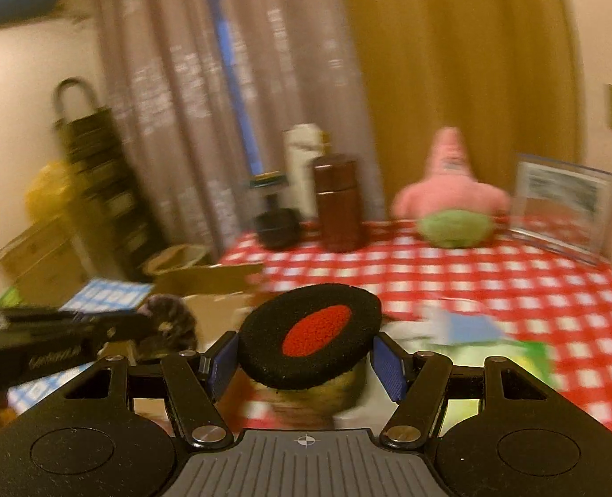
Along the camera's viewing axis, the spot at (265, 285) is 0.58 m out.
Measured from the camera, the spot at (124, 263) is 2.02 m away.
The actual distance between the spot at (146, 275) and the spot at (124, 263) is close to 0.18 m.
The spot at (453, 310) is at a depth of 0.47 m.
